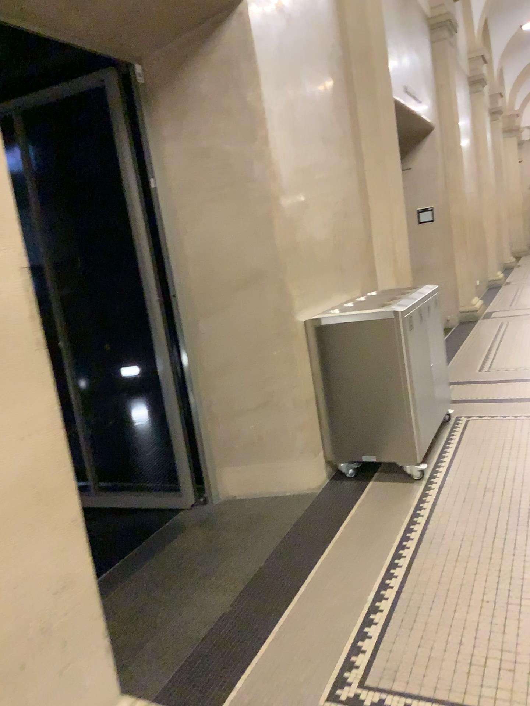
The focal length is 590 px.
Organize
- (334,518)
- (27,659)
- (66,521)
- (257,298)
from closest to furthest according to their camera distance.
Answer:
1. (27,659)
2. (66,521)
3. (334,518)
4. (257,298)

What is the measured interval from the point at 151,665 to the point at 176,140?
2529 mm

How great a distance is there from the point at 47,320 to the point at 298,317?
1531mm

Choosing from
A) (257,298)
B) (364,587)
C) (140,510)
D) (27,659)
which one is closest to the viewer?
(27,659)

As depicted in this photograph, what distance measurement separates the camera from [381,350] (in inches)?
129

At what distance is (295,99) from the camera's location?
368cm

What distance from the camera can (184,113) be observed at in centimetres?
318

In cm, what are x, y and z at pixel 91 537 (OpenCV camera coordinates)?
(-94, 105, 320)

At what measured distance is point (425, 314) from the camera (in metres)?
3.97

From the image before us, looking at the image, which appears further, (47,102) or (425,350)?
(425,350)

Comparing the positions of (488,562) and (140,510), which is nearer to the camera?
(488,562)

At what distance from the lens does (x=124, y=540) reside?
10.4 feet

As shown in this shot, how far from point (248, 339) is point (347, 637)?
5.52 ft

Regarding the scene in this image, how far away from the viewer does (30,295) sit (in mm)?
1512

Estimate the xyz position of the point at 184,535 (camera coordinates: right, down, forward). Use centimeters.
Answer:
(-42, 102, 316)

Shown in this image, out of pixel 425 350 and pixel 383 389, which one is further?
pixel 425 350

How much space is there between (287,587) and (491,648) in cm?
85

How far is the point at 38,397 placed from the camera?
1.47 meters

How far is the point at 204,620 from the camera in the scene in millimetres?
2381

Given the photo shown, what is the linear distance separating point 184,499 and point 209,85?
7.71 feet

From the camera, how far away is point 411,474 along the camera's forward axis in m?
3.46

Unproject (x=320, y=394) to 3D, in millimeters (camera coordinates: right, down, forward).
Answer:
(332, 289, 3461)

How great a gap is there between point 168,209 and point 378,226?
2.13 m
